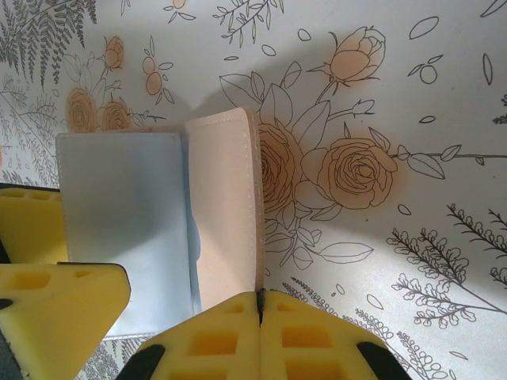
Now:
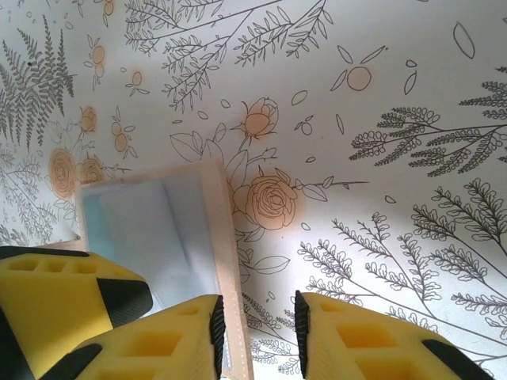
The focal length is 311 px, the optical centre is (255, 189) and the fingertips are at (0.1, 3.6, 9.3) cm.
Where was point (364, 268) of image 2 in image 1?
[488, 274]
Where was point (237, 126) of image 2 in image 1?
[318, 67]
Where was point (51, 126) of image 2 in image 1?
[69, 60]
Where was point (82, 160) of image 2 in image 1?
[105, 103]
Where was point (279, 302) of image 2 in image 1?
[349, 298]
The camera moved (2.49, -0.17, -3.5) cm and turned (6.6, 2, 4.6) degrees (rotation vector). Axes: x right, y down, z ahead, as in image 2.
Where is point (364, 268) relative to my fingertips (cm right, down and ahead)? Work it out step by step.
Same point in image 1: (488, 274)
Lens distortion: small
With the camera's turn undone = (488, 274) rotated by (-6.6, -2, -4.6) degrees = (487, 292)
Shift in x = 487 − 364 = 123 px
Pixels from centre = 487 − 255 = 232 px
Depth = (focal length × move right − pixels from centre × move ahead) ÷ shift = (311 × 2.49 − 232 × (-3.5)) ÷ 123 = (774.39 − (-812)) ÷ 123 = 1586.39 ÷ 123 = 12.9 cm
Right of the camera = (x − centre x) × depth ÷ focal length = (364 − 255) × 12.9 ÷ 311 = 4.5 cm
Down from the camera = (y − centre y) × depth ÷ focal length = (268 − 189) × 12.9 ÷ 311 = 3.3 cm
From the fingertips = (right, down, depth) − fingertips = (4.5, 3.3, 12.9) − (0.1, 3.6, 9.3) = (4.4, -0.3, 3.6) cm
Would closing now pinch that exact spot? no
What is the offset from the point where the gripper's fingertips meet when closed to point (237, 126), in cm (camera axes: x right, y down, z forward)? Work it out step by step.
Same point in image 1: (318, 67)
Lens distortion: small
With the camera's turn undone = (318, 67) rotated by (-6.6, -2, -4.6) degrees = (296, 103)
Shift in x = 296 − 237 = 59 px
Pixels from centre = 296 − 255 = 41 px
Depth = (focal length × move right − pixels from centre × move ahead) ÷ shift = (311 × 2.49 − 41 × (-3.5)) ÷ 59 = (774.39 − (-143.5)) ÷ 59 = 917.89 ÷ 59 = 15.6 cm
Right of the camera = (x − centre x) × depth ÷ focal length = (237 − 255) × 15.6 ÷ 311 = -0.9 cm
Down from the camera = (y − centre y) × depth ÷ focal length = (126 − 189) × 15.6 ÷ 311 = -3.2 cm
From the fingertips = (right, down, depth) − fingertips = (-0.9, -3.2, 15.6) − (0.1, 3.6, 9.3) = (-1.0, -6.8, 6.3) cm
Would closing now pinch that exact spot? no
